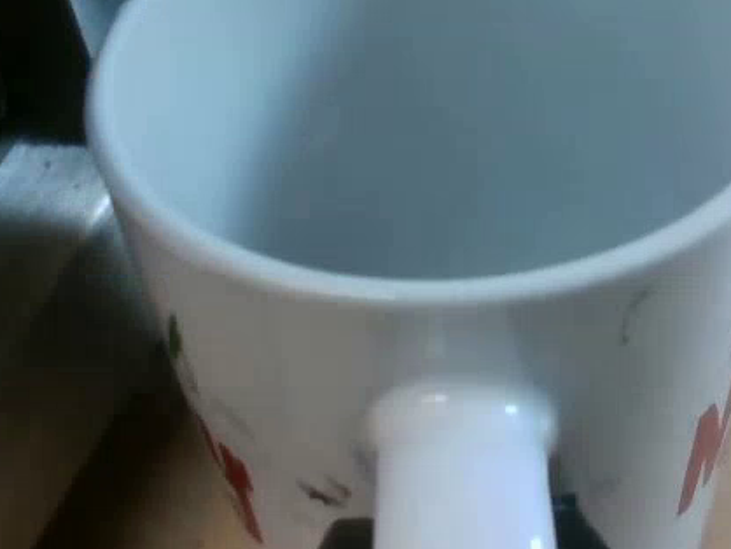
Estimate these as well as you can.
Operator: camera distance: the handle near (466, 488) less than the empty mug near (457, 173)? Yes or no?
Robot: Yes
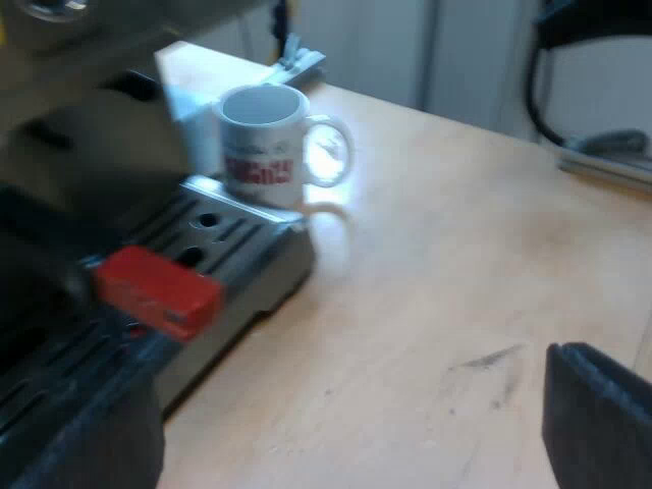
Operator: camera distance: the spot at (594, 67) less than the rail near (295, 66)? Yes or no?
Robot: No
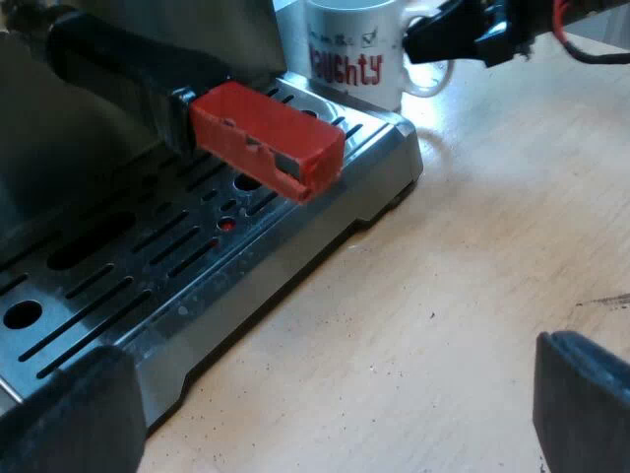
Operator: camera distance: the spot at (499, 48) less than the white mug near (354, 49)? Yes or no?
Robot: Yes
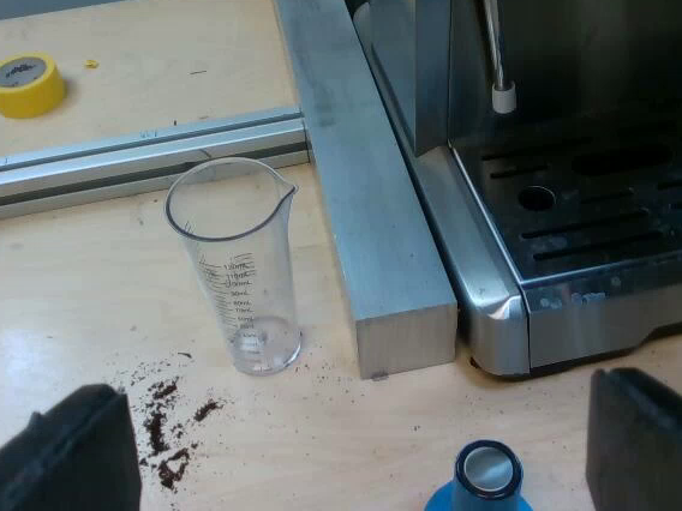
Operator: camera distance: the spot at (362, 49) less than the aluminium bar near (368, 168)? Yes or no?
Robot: No
